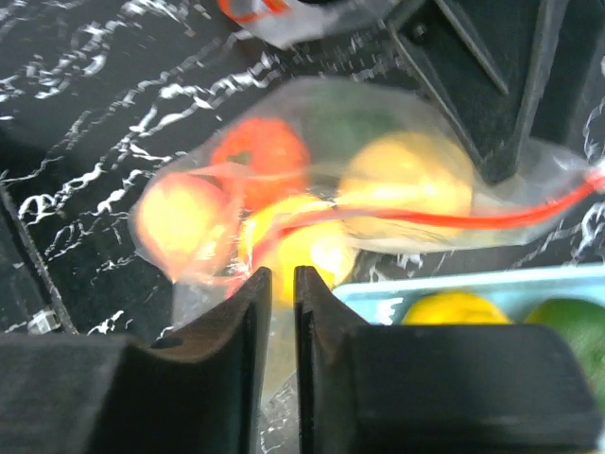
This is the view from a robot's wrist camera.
> The green fruit at (579, 319) is staying where it is; to get the bag at (341, 14) there, must it go farther from the camera or closer to it?
closer
> I need the bag at (341, 14) at the green fruit at (579, 319). Do I move it left or right in the picture?
right
> Moving the yellow fruit at (450, 307) horizontally to reach the bag at (341, 14): right or left?
left
> On the screen, to get to the green fruit at (579, 319), which vertical direction does the bag at (341, 14) need to take?
down
> Direction in the image for moving the bag at (341, 14) to the yellow fruit at (450, 307)? Answer up or down.
down
